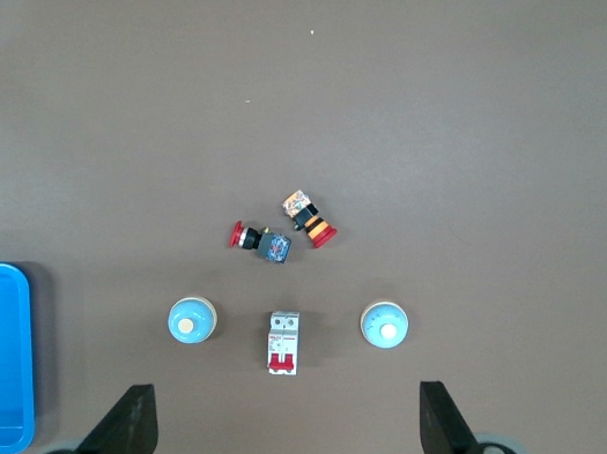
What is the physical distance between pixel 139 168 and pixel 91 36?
0.189 meters

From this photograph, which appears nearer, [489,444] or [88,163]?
[489,444]

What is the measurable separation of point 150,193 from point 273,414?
0.354 meters

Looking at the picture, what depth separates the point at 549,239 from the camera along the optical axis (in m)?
0.606

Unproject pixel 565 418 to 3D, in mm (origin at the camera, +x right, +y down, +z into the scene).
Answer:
(373, 273, 618)

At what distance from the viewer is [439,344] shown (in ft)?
2.033

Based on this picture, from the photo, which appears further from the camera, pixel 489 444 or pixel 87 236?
pixel 87 236

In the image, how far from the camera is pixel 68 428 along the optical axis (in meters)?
0.644

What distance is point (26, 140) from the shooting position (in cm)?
62.4

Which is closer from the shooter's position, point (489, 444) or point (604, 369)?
point (489, 444)

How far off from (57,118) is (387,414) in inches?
24.32

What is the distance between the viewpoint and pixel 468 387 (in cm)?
62.1

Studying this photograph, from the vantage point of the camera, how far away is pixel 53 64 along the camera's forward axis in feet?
2.025

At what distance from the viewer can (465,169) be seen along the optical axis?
1.987ft

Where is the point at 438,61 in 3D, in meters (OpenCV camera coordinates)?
(0.183, -0.224, 0.599)

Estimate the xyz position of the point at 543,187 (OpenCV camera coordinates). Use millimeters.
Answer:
(331, -54, 603)

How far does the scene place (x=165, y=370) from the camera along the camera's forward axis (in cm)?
63.4

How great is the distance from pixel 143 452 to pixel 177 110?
54.1 centimetres

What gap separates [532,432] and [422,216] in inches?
13.68

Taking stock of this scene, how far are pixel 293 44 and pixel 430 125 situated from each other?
0.216 m

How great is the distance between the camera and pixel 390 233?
0.614m
